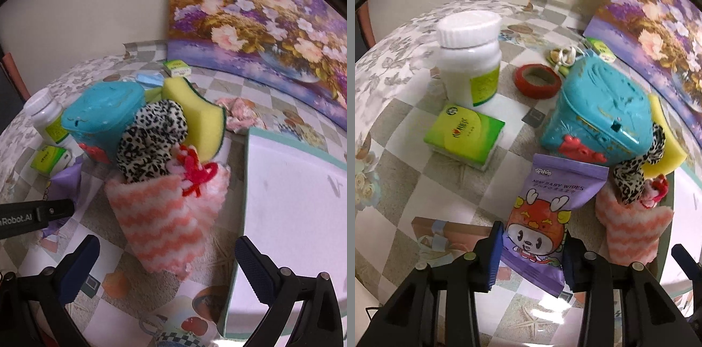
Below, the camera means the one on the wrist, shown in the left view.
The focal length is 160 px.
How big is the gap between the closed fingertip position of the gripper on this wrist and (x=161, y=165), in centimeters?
6.3

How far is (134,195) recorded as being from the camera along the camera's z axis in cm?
12.0

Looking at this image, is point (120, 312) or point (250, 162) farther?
point (250, 162)

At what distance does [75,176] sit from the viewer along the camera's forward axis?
0.137m

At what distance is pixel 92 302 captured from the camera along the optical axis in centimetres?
11.6

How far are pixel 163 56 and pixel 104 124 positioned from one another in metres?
0.414

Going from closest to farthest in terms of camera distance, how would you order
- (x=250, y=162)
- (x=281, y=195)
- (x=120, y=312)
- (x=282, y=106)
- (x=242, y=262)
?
(x=242, y=262), (x=120, y=312), (x=281, y=195), (x=250, y=162), (x=282, y=106)

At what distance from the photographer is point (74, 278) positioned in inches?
2.34

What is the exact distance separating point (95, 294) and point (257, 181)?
22.2 cm

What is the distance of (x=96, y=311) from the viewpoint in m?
0.110

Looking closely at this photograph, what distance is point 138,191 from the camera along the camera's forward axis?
12.0 centimetres

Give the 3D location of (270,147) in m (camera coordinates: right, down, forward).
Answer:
(0.135, -0.038, 0.198)

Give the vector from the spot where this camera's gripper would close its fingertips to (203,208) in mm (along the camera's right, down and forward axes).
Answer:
(35, -12, 34)

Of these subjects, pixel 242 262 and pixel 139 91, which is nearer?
pixel 242 262

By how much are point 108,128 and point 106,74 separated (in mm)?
367

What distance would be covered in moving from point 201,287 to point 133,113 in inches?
7.19

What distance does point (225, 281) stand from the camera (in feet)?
0.419

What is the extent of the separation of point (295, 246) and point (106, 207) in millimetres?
224

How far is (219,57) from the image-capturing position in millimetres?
317

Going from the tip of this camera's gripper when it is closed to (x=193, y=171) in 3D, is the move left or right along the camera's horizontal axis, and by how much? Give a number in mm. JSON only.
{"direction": "right", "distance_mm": 23}

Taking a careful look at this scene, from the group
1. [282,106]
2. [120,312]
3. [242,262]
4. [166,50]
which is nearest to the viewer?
[242,262]

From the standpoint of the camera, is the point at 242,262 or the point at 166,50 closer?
the point at 242,262

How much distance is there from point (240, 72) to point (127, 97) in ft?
1.072

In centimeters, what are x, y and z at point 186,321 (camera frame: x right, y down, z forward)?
(1.4, 13.8, 10.8)

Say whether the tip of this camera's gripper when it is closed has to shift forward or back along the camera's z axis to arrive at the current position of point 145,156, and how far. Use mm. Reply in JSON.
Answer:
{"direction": "forward", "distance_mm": 33}

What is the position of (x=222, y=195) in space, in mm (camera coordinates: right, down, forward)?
(53, 23, 169)

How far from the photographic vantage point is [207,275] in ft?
0.433
